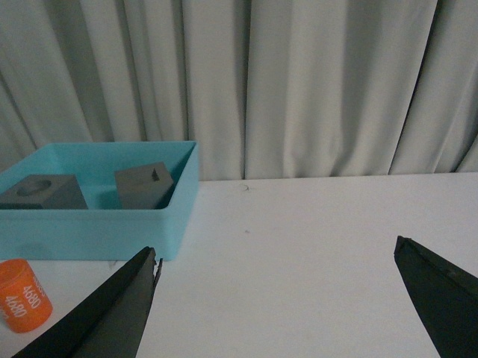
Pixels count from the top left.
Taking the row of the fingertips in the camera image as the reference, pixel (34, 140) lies above it.
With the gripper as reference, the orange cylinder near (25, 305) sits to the left.
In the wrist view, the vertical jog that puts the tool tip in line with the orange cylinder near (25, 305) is 22.5 cm down.
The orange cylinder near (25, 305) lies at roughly 34.1 cm from the camera.
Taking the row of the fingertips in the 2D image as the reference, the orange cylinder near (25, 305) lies below it.
